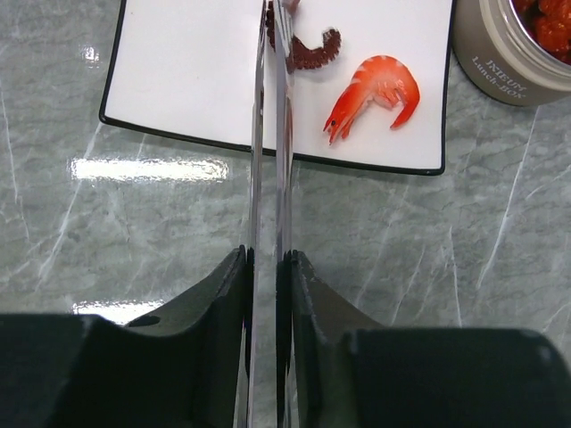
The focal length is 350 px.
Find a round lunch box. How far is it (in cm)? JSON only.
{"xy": [496, 51], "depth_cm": 21.5}
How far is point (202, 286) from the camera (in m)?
0.100
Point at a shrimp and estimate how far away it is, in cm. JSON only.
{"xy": [381, 80], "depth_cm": 22.4}
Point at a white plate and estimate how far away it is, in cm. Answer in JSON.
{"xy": [181, 78], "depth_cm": 21.5}
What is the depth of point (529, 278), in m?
0.256
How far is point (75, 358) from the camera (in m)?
0.034
